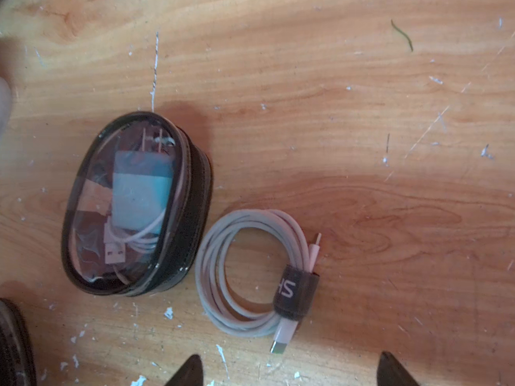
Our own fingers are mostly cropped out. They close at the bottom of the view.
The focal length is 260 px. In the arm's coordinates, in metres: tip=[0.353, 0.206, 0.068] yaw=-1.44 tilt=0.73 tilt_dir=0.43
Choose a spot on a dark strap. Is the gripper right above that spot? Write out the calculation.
Dark strap: at (292, 290)
Where the gripper would land: (317, 338)
Offset right in the image ≈ -0.009 m
Offset up in the image ≈ 0.024 m
Image right, in the arm's axes = (cos(yaw), sin(yaw)) = (cos(-1.44), sin(-1.44)) = (0.130, -0.991)
Image up, in the arm's axes = (-sin(yaw), cos(yaw)) = (0.991, 0.130)
Move = offset right · image right + offset up · image up = -0.009 · (0.130, -0.991) + 0.024 · (0.991, 0.130) = (0.023, 0.012) m
New position = tip + move = (0.353, 0.206) + (0.023, 0.012) = (0.376, 0.218) m
Length of the move = √(0.023² + 0.012²) = 0.026 m
Lined up (within 0.02 m)? 0.026 ≥ 0.02, so no
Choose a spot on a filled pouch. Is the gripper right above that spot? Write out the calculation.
Filled pouch: at (137, 201)
Where the gripper would land: (317, 338)
Offset right in the image ≈ -0.104 m
Offset up in the image ≈ 0.072 m
Image right, in the arm's axes = (cos(yaw), sin(yaw)) = (cos(-1.44), sin(-1.44)) = (0.130, -0.991)
Image up, in the arm's axes = (-sin(yaw), cos(yaw)) = (0.991, 0.130)
Move = offset right · image right + offset up · image up = -0.104 · (0.130, -0.991) + 0.072 · (0.991, 0.130) = (0.058, 0.112) m
New position = tip + move = (0.353, 0.206) + (0.058, 0.112) = (0.411, 0.318) m
Length of the move = √(0.058² + 0.112²) = 0.126 m
Lined up (within 0.02 m)? 0.126 ≥ 0.02, so no
